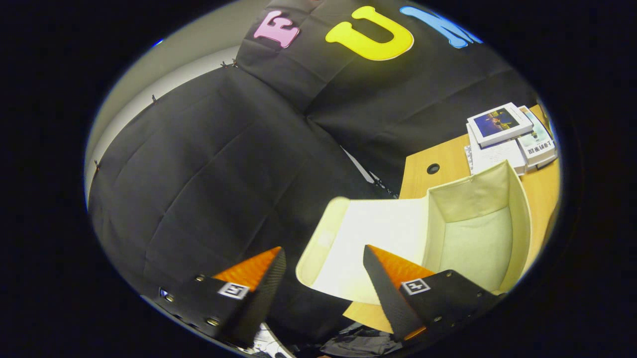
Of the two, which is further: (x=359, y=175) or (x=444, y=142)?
(x=359, y=175)

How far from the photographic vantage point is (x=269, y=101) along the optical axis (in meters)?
0.59

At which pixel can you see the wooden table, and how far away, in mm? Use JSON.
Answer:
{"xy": [448, 164], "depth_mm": 459}

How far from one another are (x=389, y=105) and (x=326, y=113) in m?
0.28

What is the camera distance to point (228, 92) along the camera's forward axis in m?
0.48

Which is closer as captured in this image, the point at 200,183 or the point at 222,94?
the point at 200,183

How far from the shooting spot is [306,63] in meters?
0.47

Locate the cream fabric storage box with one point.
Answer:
(517,219)

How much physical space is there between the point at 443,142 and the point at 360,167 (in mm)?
471

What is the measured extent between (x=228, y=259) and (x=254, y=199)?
27.1cm

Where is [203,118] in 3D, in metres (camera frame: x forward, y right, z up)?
(0.416, -0.441, 0.266)

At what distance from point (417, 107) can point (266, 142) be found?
0.60 meters

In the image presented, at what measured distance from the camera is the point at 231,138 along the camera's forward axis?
48.9 cm

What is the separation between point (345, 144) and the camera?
0.77 m

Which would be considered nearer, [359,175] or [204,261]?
[204,261]

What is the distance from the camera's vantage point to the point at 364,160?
0.81 meters

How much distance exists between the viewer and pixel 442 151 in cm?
52.4

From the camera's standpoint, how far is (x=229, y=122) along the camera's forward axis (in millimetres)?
488

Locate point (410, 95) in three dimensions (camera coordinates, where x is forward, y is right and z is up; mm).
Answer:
(444, 323, 364)
